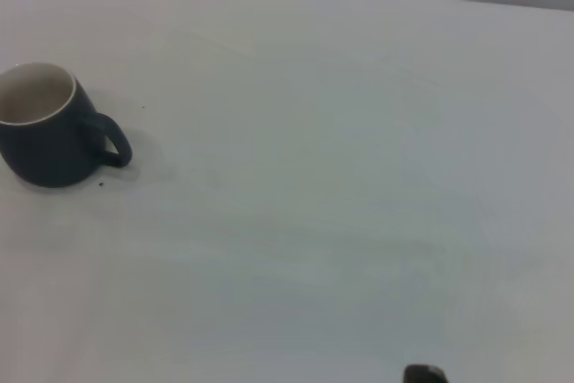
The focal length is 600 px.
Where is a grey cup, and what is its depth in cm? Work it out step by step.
Location: (45, 128)
Edges: (66, 70), (66, 186)
Size in the image = 186 - 70 = 116 px
Physical size ≈ 10.3 cm
Depth = focal length × physical size / size in the image = 600 × 10.3 / 116 = 53.3 cm
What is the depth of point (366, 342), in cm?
48.2
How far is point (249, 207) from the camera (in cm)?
54.8
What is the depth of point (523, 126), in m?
0.599
